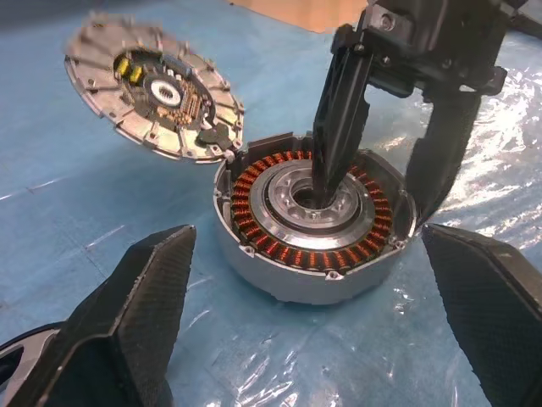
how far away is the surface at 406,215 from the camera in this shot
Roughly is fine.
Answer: Roughly 15 cm.
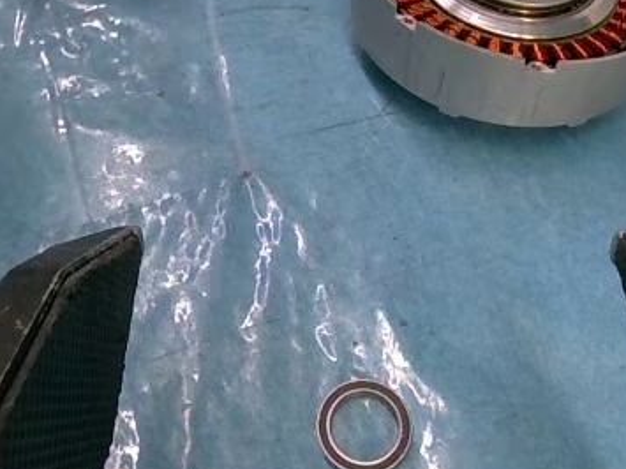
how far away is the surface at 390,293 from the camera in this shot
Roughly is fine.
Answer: Roughly 17 cm.
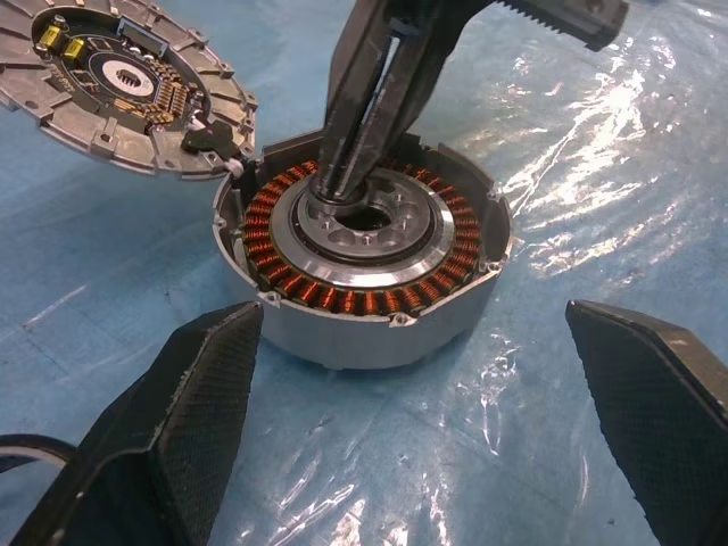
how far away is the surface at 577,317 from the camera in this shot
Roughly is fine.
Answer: Roughly 9 cm.
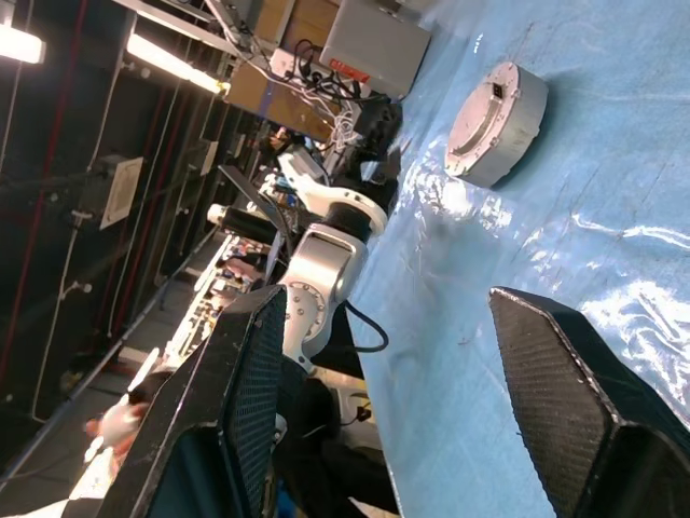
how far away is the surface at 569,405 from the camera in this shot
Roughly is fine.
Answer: Roughly 7 cm.
